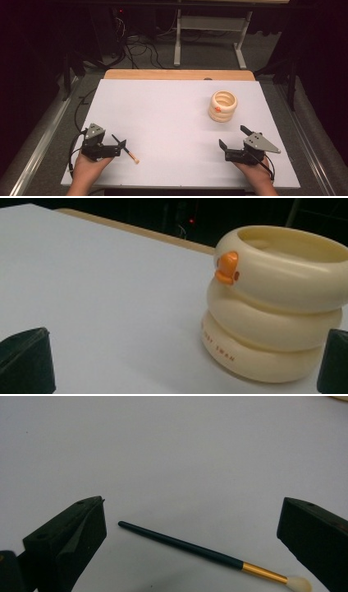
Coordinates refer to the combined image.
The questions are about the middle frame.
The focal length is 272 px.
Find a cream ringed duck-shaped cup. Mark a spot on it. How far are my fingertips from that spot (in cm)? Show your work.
Where the fingertips would meet: pixel (184, 346), depth ≈ 11.2 cm
Cream ringed duck-shaped cup: pixel (278, 305), depth ≈ 17.1 cm
Forward = object depth - fingertip depth = 17.1 - 11.2 = 5.9 cm
Right of the fingertips ≈ 6.4 cm
Down from the fingertips ≈ -2.2 cm
Distance = √(forward² + right² + down²) = √(5.9² + 6.4² + (-2.2)²) = 9.0 cm
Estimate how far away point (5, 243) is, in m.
0.41
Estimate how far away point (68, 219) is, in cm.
53.1
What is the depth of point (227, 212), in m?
1.70
